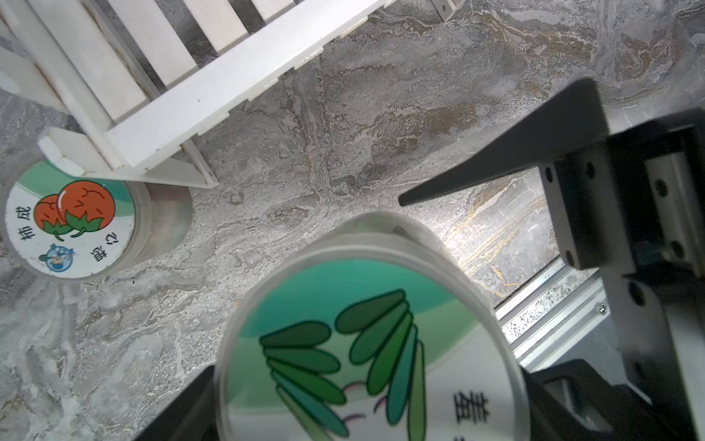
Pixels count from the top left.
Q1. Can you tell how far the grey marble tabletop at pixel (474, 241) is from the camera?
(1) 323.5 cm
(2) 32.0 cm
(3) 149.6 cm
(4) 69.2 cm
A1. (2)

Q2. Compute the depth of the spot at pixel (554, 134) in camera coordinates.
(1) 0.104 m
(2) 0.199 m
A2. (1)

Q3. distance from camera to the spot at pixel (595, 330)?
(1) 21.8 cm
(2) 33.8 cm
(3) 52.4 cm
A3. (2)

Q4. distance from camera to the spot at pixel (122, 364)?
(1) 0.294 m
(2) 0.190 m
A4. (1)

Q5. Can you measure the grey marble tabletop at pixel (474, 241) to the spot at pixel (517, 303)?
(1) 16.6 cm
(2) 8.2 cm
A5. (2)

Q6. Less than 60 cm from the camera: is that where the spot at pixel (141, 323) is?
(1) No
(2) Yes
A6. (2)

